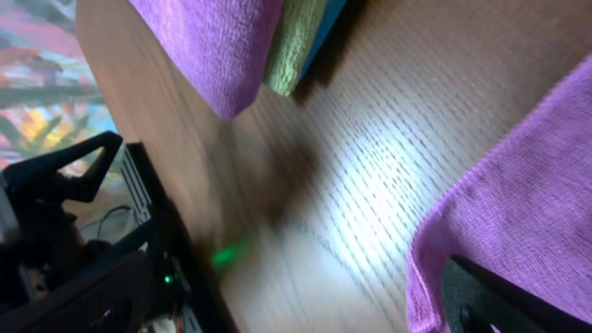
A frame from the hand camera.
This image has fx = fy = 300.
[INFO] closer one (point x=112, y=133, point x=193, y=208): point x=112, y=133
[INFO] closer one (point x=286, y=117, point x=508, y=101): point x=508, y=101
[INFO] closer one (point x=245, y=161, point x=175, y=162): point x=245, y=161
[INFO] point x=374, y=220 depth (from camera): 19.0 centimetres
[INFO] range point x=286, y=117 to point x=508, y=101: 14.0 centimetres
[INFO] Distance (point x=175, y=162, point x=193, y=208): 6.4 centimetres
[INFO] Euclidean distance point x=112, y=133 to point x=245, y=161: 11.3 centimetres
